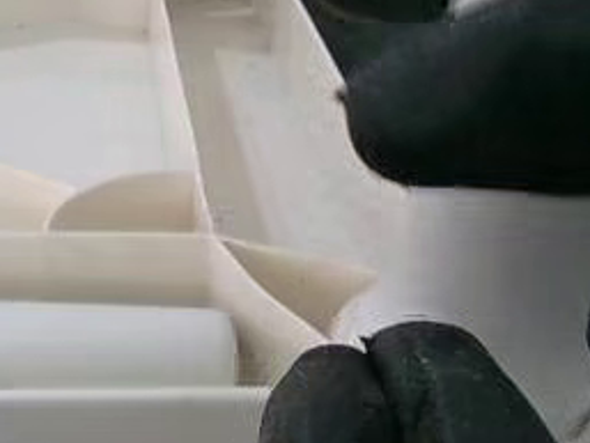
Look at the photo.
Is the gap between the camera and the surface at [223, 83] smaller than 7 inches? no
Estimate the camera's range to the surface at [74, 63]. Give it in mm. I'd say 327 millimeters.
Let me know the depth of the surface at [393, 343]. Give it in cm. Maybe 8.8 centimeters.
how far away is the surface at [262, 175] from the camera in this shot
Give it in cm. Around 26.7 centimeters.
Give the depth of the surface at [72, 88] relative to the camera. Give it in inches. 12.6 inches, roughly.
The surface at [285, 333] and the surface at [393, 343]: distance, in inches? ~3.9 inches
